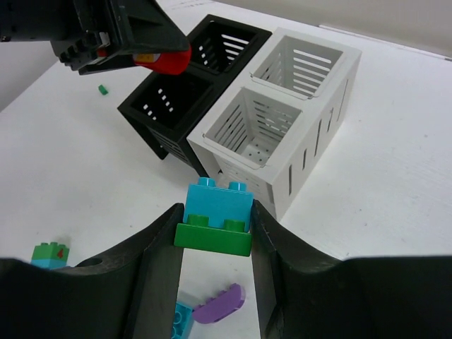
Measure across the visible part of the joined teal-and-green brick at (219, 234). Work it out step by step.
Physical size ≈ 3.1 cm
Endpoints: (176, 229), (250, 239)
Apparent size = √((250 - 176)² + (239 - 229)²) = 75 px
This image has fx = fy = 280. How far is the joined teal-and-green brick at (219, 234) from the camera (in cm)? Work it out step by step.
Depth = focal length × physical size / apparent size = 280 × 3.1 / 75 = 11.6 cm
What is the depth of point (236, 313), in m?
0.331
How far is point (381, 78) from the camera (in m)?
0.439
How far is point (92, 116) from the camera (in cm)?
54.0
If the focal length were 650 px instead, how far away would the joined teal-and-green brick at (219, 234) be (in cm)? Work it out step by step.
Depth = focal length × physical size / apparent size = 650 × 3.1 / 75 = 26.9 cm
